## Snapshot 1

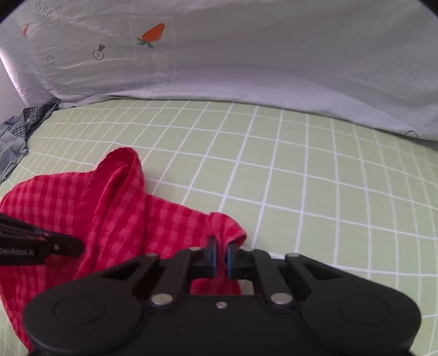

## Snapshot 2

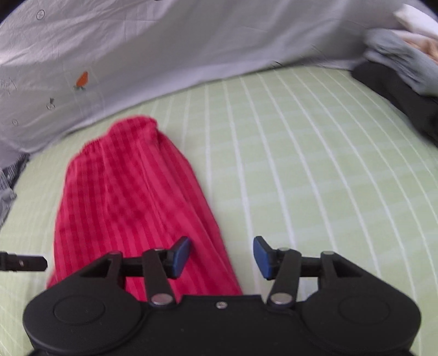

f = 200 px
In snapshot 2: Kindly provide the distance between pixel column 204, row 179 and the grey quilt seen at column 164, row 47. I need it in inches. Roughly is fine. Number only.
13
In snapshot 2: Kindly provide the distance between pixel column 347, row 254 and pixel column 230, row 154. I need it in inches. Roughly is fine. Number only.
7
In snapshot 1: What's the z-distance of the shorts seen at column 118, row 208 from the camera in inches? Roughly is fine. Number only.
7
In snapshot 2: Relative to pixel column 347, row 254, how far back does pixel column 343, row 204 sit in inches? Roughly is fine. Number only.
1
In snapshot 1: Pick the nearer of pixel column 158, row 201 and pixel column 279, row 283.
pixel column 279, row 283
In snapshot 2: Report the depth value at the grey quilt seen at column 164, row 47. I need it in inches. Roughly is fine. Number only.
13
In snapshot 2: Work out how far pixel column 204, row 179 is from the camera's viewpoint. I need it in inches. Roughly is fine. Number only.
10
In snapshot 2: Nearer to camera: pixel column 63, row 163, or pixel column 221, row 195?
pixel column 221, row 195
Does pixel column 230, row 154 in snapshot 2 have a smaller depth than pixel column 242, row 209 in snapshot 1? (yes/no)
no
